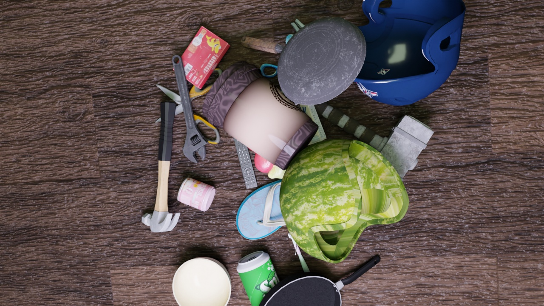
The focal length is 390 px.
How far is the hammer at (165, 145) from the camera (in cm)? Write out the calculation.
Edge pixels: (174, 103), (153, 231)
Real span across the line of sight ≈ 32.9 cm
Span in the image = √((174 − 153)² + (231 − 103)²) = 130 px
Distance from the camera = focal length × real span ÷ span in the image = 390 × 32.9 ÷ 130 = 98.7 cm
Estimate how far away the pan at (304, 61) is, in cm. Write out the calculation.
Edge pixels: (243, 44), (366, 44)
Real span across the line of sight ≈ 27.2 cm
Span in the image = 366 − 243 = 123 px
Distance from the camera = focal length × real span ÷ span in the image = 390 × 27.2 ÷ 123 = 86.2 cm
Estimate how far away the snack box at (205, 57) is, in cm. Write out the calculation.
Edge pixels: (217, 35), (187, 80)
Real span across the line of sight ≈ 13.6 cm
Span in the image = √((217 − 187)² + (80 − 35)²) = 54 px
Distance from the camera = focal length × real span ÷ span in the image = 390 × 13.6 ÷ 54 = 98.2 cm
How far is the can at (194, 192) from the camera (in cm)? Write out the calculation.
Edge pixels: (179, 188), (212, 201)
Real span across the line of sight ≈ 9.0 cm
Span in the image = √((212 − 179)² + (201 − 188)²) = 35 px
Distance from the camera = focal length × real span ÷ span in the image = 390 × 9.0 ÷ 35 = 100.3 cm
